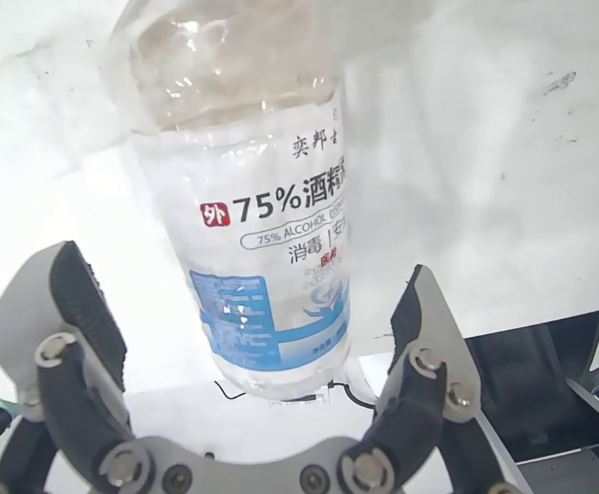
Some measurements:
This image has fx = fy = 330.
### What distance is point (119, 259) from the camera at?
16.9 cm

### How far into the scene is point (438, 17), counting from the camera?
11.7 cm

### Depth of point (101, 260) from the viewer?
16.8 cm

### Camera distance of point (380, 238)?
17.2 cm

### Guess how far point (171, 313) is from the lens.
19.6 cm

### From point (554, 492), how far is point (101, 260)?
87.4 cm

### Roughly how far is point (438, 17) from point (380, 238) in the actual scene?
9.3 cm

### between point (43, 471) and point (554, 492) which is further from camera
Point (554, 492)

